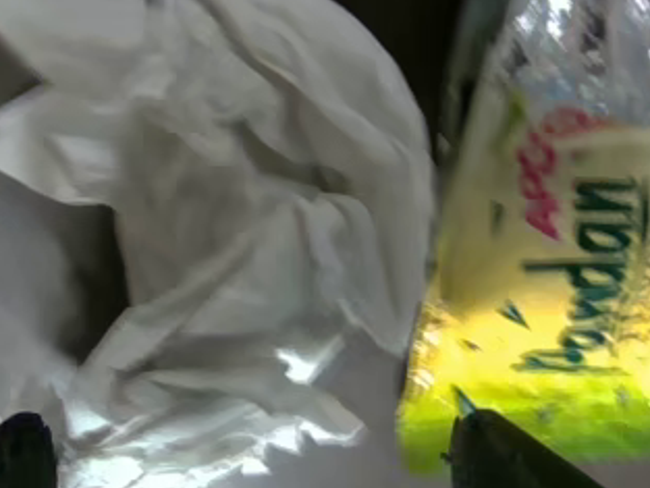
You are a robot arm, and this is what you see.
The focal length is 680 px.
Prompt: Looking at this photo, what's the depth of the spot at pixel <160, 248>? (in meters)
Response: Approximately 0.108 meters

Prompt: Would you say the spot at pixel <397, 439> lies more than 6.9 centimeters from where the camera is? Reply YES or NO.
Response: YES

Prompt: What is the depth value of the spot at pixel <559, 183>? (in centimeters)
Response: Approximately 11.4 centimeters

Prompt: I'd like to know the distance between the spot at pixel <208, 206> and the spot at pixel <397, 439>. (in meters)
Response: Approximately 0.066 meters

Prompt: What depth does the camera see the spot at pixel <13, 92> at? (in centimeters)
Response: Approximately 10.6 centimeters

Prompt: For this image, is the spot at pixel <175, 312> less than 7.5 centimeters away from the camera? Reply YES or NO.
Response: NO

